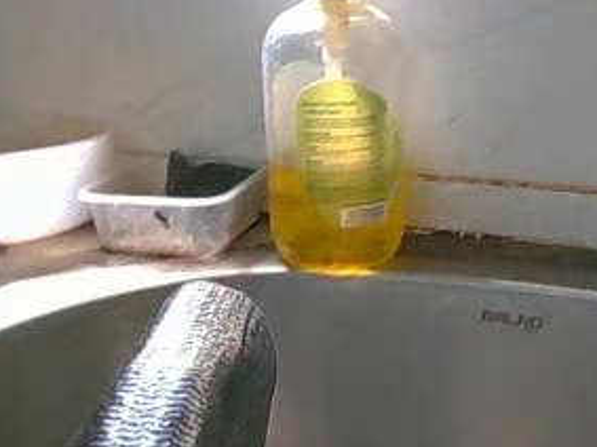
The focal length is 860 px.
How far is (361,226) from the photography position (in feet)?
1.358

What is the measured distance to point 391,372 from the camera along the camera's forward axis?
0.421 metres

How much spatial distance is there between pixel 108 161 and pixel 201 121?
0.058 metres

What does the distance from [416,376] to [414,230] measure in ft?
0.283

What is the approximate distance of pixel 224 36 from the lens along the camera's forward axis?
1.599ft

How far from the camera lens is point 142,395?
0.243 ft

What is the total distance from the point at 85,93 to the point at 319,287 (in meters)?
0.215

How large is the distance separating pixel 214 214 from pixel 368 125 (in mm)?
92

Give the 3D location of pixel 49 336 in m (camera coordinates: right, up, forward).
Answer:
(-0.109, -0.050, 0.389)

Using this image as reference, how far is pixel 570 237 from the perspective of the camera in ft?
1.418

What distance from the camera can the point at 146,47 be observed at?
0.513m

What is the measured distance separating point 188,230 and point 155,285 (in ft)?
0.118

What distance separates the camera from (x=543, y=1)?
409 mm

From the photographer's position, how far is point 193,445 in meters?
0.069

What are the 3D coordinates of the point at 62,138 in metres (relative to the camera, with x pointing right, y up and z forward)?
(-0.148, 0.054, 0.559)

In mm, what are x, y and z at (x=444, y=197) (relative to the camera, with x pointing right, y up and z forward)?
(79, 14, 455)

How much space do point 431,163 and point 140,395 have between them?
393mm

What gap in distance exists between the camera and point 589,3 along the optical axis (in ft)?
1.313
